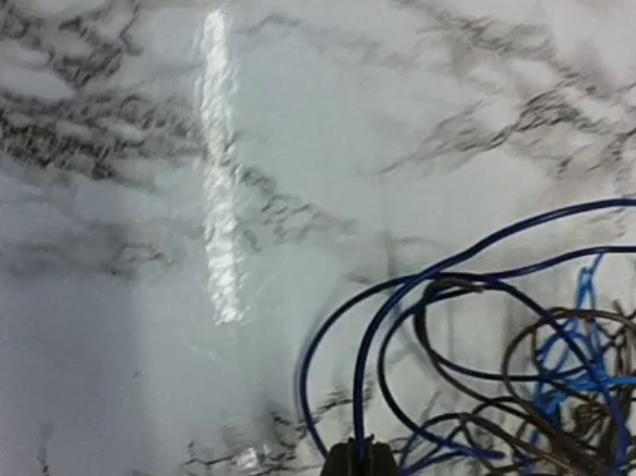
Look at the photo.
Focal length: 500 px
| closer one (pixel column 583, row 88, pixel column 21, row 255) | Pixel column 21, row 255 |
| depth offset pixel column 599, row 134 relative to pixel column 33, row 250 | 62 mm |
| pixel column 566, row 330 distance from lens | 168 mm |
